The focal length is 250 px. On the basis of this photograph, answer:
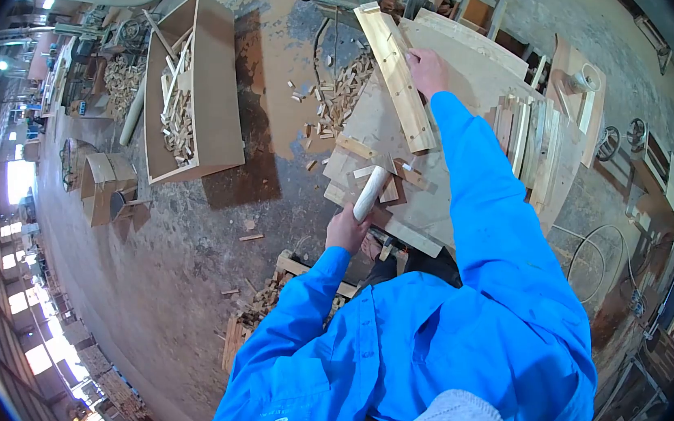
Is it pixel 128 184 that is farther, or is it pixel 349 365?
pixel 128 184

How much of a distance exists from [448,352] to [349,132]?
20.38 inches

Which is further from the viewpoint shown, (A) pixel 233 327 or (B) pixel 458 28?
(A) pixel 233 327

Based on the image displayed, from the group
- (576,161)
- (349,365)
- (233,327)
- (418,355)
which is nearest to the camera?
(418,355)

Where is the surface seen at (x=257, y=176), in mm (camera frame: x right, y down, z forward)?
(-531, -225, 1601)

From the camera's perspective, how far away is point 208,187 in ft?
5.75

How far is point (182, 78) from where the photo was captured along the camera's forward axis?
1299 millimetres

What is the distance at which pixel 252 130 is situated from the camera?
156.8cm

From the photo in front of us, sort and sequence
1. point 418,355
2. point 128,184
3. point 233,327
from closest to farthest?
point 418,355, point 233,327, point 128,184

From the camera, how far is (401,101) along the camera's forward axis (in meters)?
0.53

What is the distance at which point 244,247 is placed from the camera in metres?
1.74

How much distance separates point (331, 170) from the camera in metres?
0.62

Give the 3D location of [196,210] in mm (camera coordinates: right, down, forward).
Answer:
(-1153, 9, 1826)

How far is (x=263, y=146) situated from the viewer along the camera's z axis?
1.58 meters

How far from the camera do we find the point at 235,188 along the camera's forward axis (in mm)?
1664

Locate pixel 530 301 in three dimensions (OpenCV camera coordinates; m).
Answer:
(0.177, 0.085, 0.167)

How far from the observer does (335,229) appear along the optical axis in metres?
0.58

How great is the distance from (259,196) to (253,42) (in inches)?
46.10

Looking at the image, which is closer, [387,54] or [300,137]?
[387,54]

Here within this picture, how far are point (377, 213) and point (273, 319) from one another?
0.36 m

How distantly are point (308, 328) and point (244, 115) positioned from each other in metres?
1.56

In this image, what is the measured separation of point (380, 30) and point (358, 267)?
4.273 feet

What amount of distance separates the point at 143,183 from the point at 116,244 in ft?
4.50
